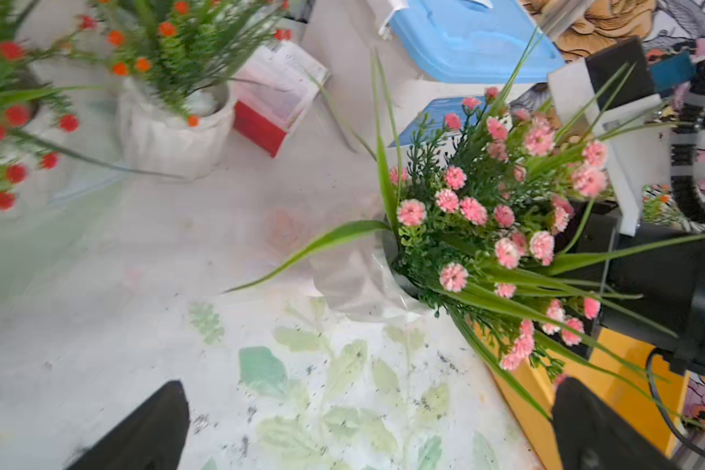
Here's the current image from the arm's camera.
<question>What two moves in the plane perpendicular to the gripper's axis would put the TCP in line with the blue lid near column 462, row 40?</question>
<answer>9.2 cm to the right / 4.4 cm up.</answer>
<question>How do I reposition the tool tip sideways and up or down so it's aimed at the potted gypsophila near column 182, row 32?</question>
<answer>13.6 cm to the left / 6.3 cm up.</answer>
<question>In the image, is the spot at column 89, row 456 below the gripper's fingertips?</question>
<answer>Yes.</answer>
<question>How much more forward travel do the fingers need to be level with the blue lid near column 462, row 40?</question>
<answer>35.9 cm.</answer>
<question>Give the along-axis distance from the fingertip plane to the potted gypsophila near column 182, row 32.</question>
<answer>21.9 cm.</answer>
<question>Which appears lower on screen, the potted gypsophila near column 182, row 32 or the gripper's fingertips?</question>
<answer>The gripper's fingertips.</answer>
